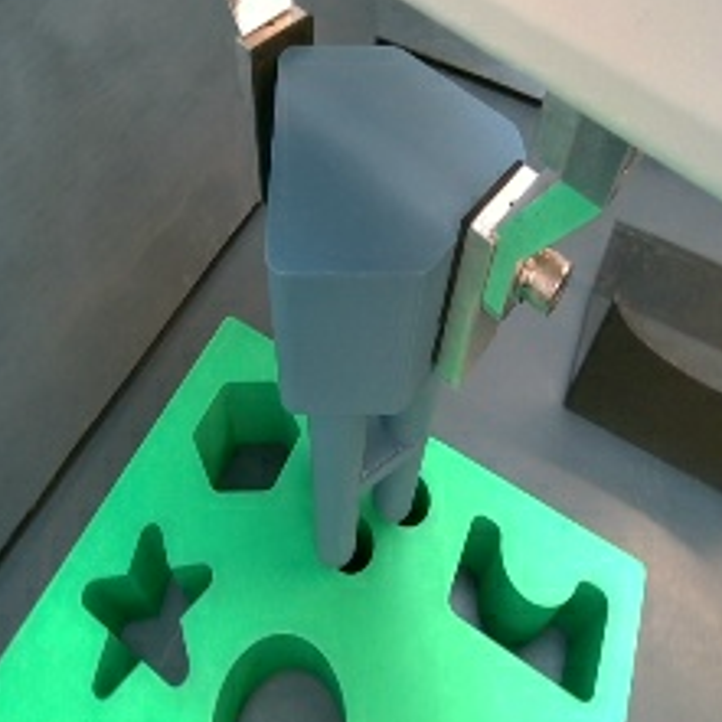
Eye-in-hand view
<question>Give the 3D distance separating the spot at (628, 628) and the spot at (302, 328). A rough figure will do.</question>
<answer>I'd say 19 cm.</answer>
<question>Range to the spot at (628, 628)? A rough figure will do.</question>
<answer>About 22 cm from the camera.</answer>
<question>I'm checking: the spot at (76, 129) further than 17 cm from the camera? (yes/no)</question>
<answer>Yes.</answer>
<question>How far is the spot at (658, 615) to the spot at (76, 129)? A rough figure will do.</question>
<answer>Looks like 37 cm.</answer>
<question>depth check: the spot at (70, 112) vs the spot at (302, 328), which is farther</question>
<answer>I think the spot at (70, 112).</answer>
<question>farther from camera: the spot at (236, 419) or the spot at (168, 344)?</question>
<answer>I'd go with the spot at (168, 344).</answer>
<question>I'd like the distance from the camera to the spot at (658, 615). A rough figure will do.</question>
<answer>Looks like 28 cm.</answer>
<question>Tell me how far it is between the spot at (70, 112) and the spot at (236, 419). A rough figure will do.</question>
<answer>Around 16 cm.</answer>
